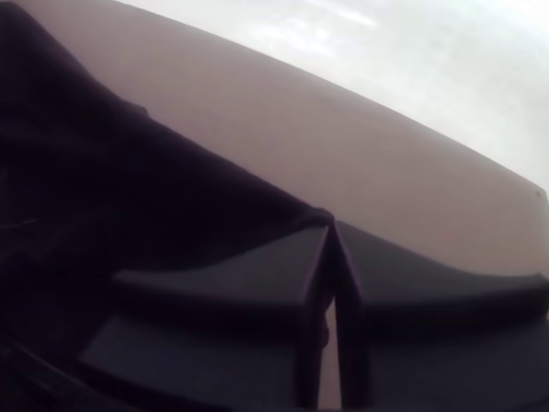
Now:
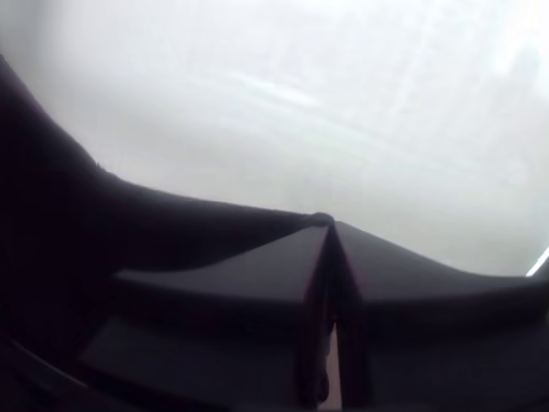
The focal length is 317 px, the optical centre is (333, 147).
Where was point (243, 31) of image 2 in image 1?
out of view
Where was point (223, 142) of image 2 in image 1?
out of view
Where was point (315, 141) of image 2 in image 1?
out of view
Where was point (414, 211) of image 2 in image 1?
[541, 67]
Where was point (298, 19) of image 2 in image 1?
out of view
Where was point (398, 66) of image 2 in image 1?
out of view
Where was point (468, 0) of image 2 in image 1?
out of view
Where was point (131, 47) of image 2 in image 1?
out of view
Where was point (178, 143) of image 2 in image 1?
out of view
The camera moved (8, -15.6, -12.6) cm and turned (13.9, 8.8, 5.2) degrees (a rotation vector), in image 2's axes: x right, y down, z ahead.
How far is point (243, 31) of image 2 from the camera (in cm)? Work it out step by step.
Match in image 1: out of view, so can't triangulate
Estimated depth ≈ 45.9 cm
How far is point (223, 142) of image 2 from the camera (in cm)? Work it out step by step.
Match in image 1: out of view, so can't triangulate
Estimated depth ≈ 54.0 cm
